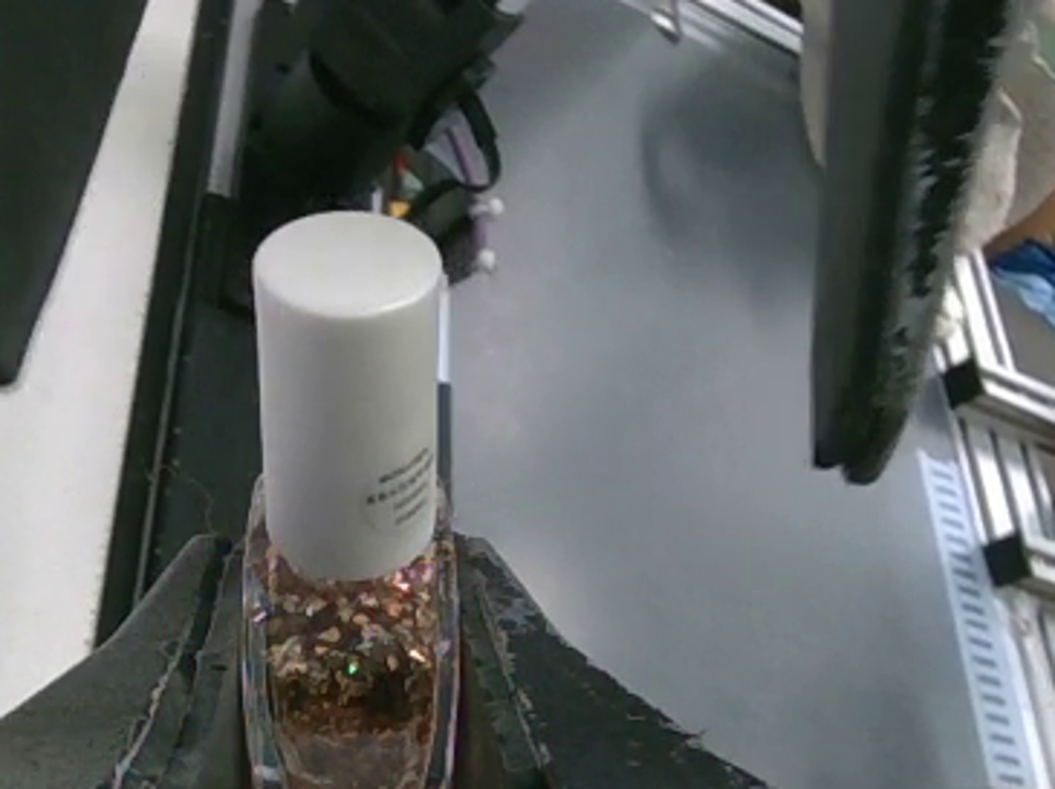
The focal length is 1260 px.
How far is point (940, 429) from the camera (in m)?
0.776
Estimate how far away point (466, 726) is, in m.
0.117
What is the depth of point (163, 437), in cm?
49.9
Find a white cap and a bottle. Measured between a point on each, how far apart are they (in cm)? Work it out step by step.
White cap: at (348, 278), depth ≈ 10.3 cm
Bottle: at (348, 547), depth ≈ 11.6 cm
Offset across the image ≈ 2.3 cm
Depth offset = 11.6 - 10.3 = 1.3 cm
Distance = sqrt(offset across the image^2 + depth offset^2) = sqrt(2.3^2 + 1.3^2) = 2.6 cm
